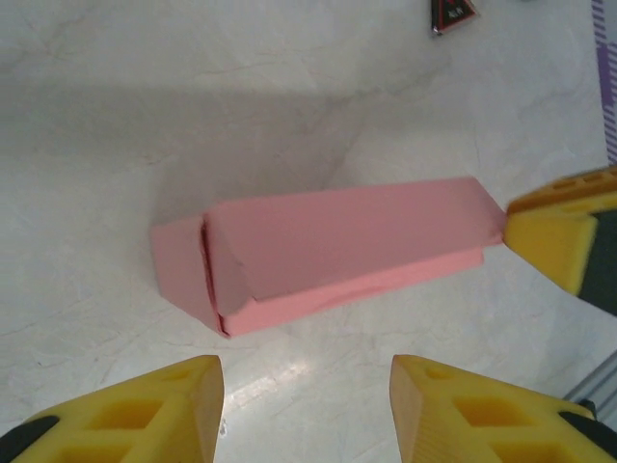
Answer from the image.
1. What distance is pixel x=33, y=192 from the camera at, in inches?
Its depth is about 7.3 inches.
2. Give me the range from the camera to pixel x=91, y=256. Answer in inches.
It's 7.8 inches away.
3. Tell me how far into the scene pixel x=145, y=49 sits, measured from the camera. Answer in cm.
Looks like 21.3 centimeters.
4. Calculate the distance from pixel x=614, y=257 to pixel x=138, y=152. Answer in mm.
Somewhere around 228 millimeters.
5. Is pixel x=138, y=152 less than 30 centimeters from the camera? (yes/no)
yes
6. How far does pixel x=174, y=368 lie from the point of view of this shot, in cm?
Looks like 8.2 centimeters.
